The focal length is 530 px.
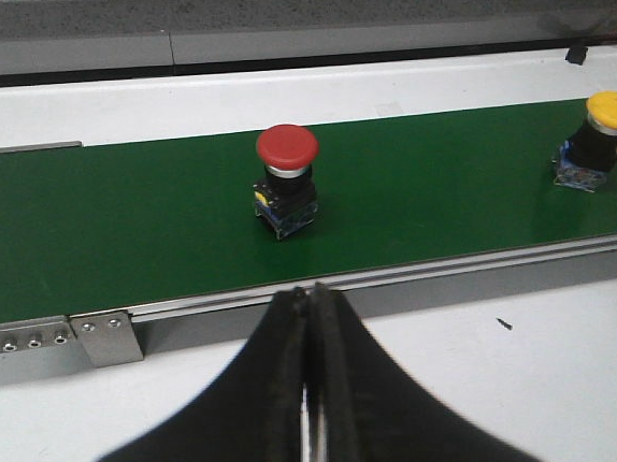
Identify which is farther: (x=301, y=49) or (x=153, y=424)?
(x=301, y=49)

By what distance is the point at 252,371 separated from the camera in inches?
3.32

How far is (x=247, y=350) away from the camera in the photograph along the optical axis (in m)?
0.09

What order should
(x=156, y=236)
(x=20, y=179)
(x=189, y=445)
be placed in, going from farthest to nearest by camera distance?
(x=20, y=179)
(x=156, y=236)
(x=189, y=445)

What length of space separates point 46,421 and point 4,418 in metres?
0.03

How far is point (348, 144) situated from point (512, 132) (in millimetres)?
143

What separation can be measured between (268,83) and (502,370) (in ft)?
1.23

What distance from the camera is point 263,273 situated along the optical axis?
348 millimetres

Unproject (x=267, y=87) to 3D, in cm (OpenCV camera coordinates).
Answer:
(-4.6, -15.9, 57.6)

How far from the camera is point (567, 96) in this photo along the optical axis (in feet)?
1.97

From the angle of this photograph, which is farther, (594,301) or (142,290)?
(594,301)

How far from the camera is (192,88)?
0.57 m

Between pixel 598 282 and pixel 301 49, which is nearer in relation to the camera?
pixel 598 282

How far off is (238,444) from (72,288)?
30.3cm

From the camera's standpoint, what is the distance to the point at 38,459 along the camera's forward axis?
1.109 ft

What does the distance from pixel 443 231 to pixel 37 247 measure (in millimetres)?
277

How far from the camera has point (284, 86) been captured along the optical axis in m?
0.58

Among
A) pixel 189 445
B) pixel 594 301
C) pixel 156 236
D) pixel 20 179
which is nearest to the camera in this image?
pixel 189 445

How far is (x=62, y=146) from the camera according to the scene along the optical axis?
1.330 ft

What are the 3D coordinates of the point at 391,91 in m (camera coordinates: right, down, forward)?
(0.093, -0.156, 0.585)

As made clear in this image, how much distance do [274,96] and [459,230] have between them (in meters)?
0.28

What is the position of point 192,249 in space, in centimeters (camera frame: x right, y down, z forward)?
(-7.8, 1.3, 35.7)

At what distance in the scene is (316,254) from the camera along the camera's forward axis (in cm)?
36.0
